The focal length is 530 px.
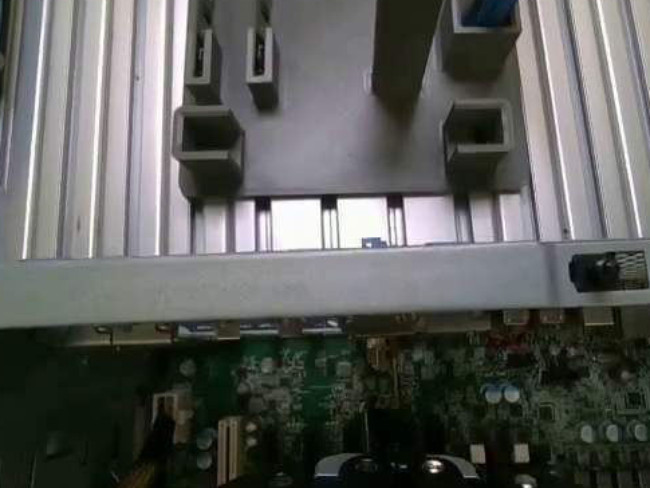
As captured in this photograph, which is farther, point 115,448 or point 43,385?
point 115,448

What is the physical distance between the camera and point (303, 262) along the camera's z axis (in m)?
0.133

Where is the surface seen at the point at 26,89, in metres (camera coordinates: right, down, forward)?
(-0.190, -0.099, 0.337)

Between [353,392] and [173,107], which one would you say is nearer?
[353,392]

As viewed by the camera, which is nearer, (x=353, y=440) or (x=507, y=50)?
(x=353, y=440)

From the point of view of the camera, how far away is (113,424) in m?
0.236

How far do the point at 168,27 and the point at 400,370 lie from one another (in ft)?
0.854

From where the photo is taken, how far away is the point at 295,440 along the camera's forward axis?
0.272 metres

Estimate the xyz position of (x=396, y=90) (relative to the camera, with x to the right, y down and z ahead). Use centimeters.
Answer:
(4.3, -9.3, 31.6)

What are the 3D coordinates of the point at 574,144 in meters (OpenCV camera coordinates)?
(0.153, -0.062, 0.315)

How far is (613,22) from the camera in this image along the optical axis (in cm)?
33.0

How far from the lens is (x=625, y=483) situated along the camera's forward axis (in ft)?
0.832

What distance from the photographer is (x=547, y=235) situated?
30.3cm

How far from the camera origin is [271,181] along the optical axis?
314mm

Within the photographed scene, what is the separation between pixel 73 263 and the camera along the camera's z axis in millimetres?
137

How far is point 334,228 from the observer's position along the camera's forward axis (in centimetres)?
31.5

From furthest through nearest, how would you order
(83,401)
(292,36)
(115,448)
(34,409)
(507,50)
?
(292,36) → (507,50) → (115,448) → (83,401) → (34,409)

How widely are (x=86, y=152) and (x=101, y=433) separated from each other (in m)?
0.179

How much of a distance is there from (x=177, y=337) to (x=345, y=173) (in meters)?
0.167

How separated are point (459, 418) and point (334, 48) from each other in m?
0.228

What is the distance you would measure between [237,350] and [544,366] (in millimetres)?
160

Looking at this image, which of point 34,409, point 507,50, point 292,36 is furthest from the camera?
point 292,36

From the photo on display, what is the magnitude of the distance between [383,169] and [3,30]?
0.869 ft
